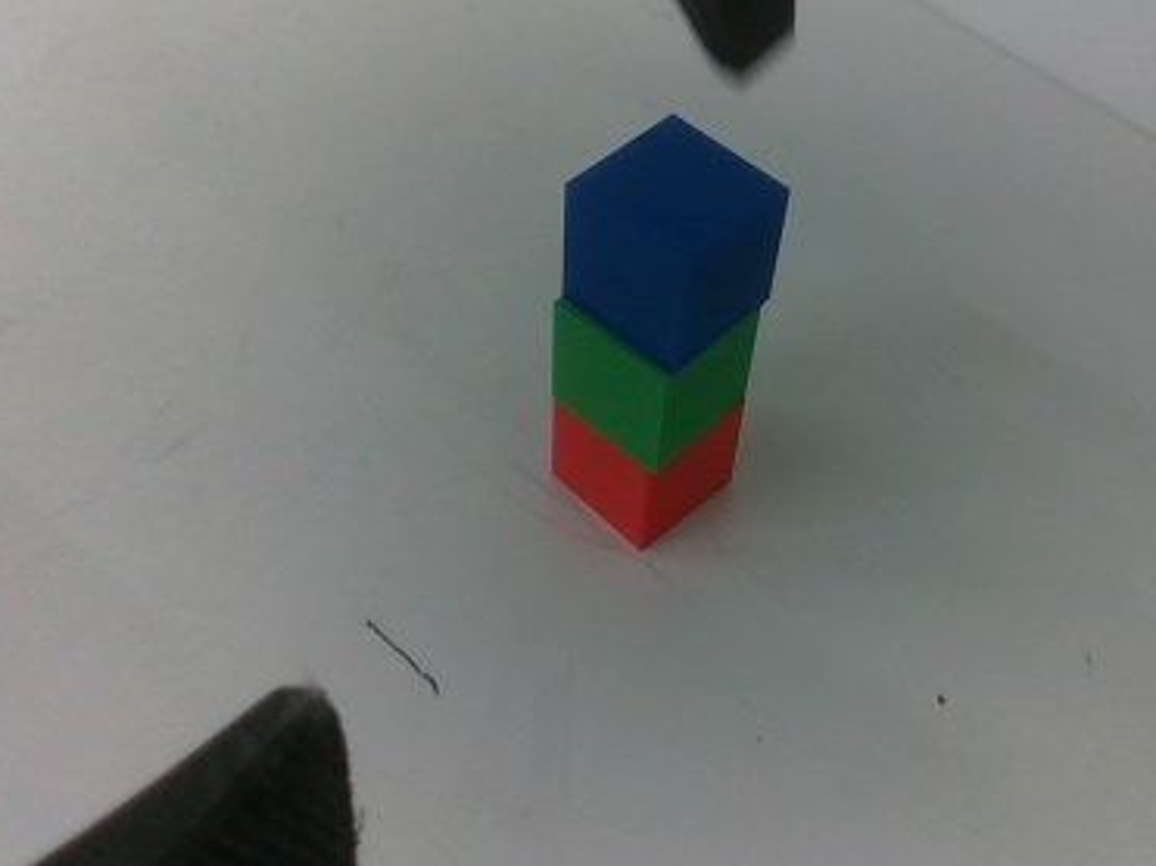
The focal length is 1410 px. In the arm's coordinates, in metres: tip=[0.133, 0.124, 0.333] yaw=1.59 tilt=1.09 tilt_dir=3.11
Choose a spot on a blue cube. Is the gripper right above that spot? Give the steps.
Blue cube: pixel (677, 210)
Spot straight below the gripper: below the image
Gap right in the image: about 0.000 m
Gap up in the image: about 0.265 m
Image right, in the arm's axes = (cos(yaw), sin(yaw)) = (cos(1.59), sin(1.59)) = (-0.019, 1.000)
Image up, in the arm's axes = (-sin(yaw), cos(yaw)) = (-1.000, -0.019)
Move = gap right * image right + gap up * image up = 0.000 * (-0.019, 1.000) + 0.265 * (-1.000, -0.019) = (-0.265, -0.005) m
Target = tip + move = (0.133, 0.124) + (-0.265, -0.005) = (-0.132, 0.119) m
Length of the move = sqrt((-0.265)^2 + (-0.005)^2) = 0.265 m
Lined up (within 0.02 m)? 0.265 >= 0.02, so no
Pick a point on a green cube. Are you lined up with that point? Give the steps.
Green cube: pixel (649, 406)
Spot straight below the gripper: below the image
Gap right in the image: about -0.002 m
Gap up in the image: about 0.254 m
Image right, in the arm's axes = (cos(yaw), sin(yaw)) = (cos(1.59), sin(1.59)) = (-0.019, 1.000)
Image up, in the arm's axes = (-sin(yaw), cos(yaw)) = (-1.000, -0.019)
Move = gap right * image right + gap up * image up = -0.002 * (-0.019, 1.000) + 0.254 * (-1.000, -0.019) = (-0.254, -0.007) m
Target = tip + move = (0.133, 0.124) + (-0.254, -0.007) = (-0.121, 0.117) m
Length of the move = sqrt((-0.254)^2 + (-0.007)^2) = 0.254 m
Lined up (within 0.02 m)? 0.254 >= 0.02, so no
